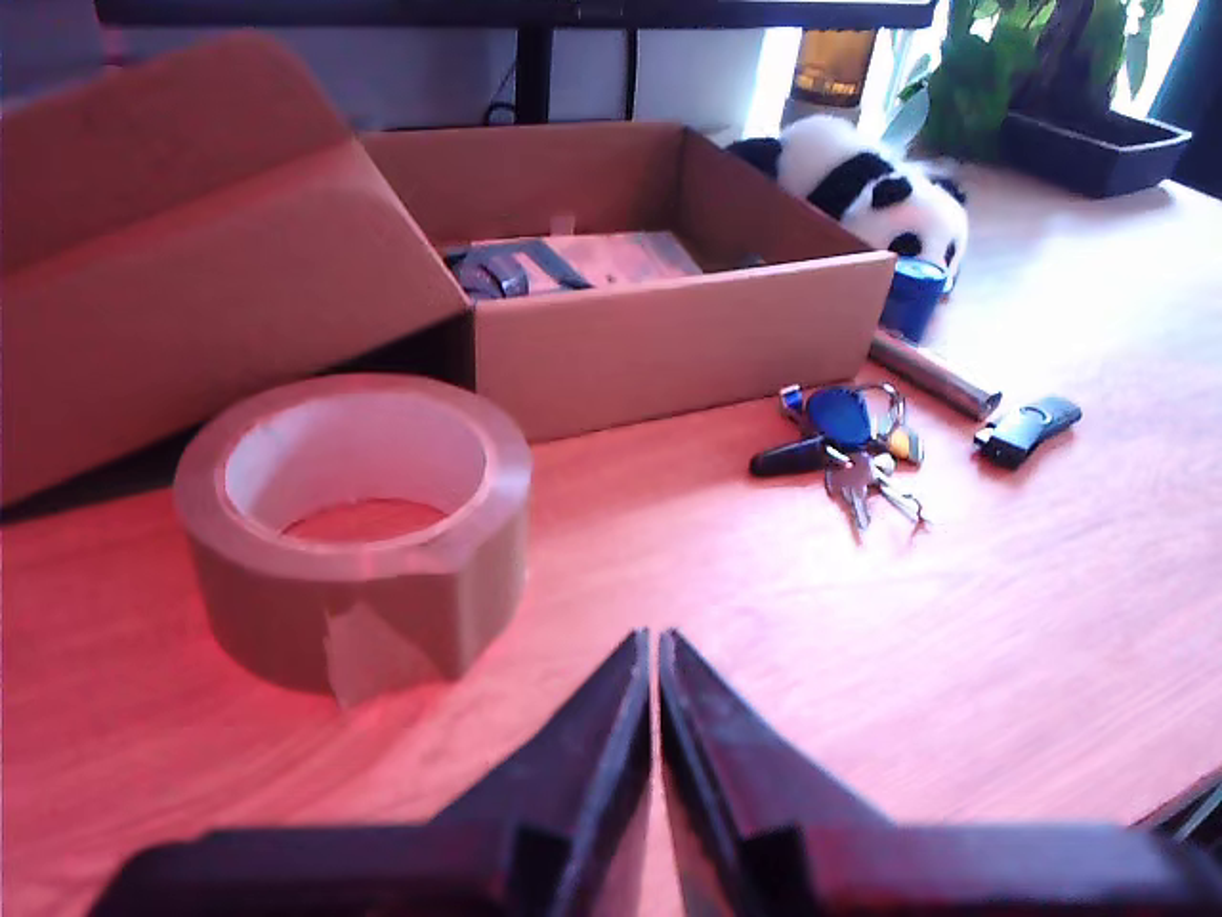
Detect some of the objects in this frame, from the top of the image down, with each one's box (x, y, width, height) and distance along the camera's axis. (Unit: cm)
green potted plant: [905, 0, 285, 197], 78.3 cm
panda plush toy: [729, 115, 239, 173], 47.9 cm
open cardboard box: [365, 124, 529, 317], 38.3 cm
blue bottle cap: [880, 258, 67, 84], 44.7 cm
metal tube: [869, 329, 133, 91], 43.5 cm
brown packing tape roll: [174, 374, 357, 331], 24.1 cm
bunch of keys: [750, 388, 178, 145], 37.9 cm

